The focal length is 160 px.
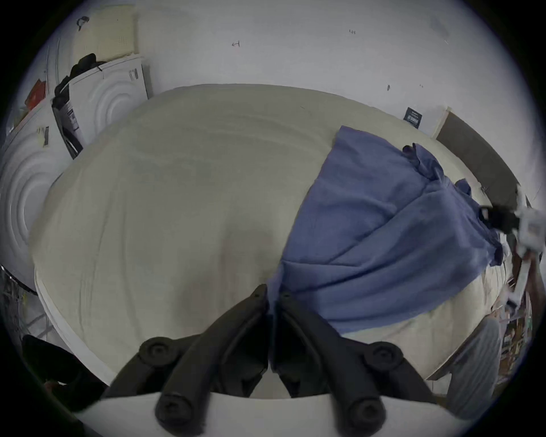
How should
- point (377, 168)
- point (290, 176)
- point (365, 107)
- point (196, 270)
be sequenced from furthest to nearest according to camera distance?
point (365, 107) > point (377, 168) > point (290, 176) > point (196, 270)

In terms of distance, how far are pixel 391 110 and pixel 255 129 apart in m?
1.145

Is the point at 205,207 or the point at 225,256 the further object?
the point at 205,207

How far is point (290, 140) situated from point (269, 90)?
0.531m

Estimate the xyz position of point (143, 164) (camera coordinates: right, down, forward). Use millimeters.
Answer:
(-219, -93, 203)

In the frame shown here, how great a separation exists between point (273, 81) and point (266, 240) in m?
1.011

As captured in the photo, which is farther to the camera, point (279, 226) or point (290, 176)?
point (290, 176)

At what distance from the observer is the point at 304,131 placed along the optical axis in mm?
289

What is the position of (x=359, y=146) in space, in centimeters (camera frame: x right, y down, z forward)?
(15.6, -13.2, 24.8)

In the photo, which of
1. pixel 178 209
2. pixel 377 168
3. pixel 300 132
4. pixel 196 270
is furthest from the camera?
pixel 300 132

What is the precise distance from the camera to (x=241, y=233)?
0.151 metres

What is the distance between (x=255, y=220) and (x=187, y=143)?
20.2cm

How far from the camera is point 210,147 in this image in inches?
9.09

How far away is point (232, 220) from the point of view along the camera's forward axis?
0.158 meters

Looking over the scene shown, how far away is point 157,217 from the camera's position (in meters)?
0.151

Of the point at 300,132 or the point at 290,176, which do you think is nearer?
the point at 290,176

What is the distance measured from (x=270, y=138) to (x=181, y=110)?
1.141 feet

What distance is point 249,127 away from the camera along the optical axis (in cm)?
27.9

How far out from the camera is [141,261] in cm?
12.2

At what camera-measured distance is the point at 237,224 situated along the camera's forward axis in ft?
0.509

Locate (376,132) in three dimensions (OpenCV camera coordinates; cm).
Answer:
(30.6, -26.0, 37.3)

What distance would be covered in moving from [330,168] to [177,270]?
23.1 centimetres

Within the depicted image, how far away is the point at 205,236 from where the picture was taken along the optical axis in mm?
145
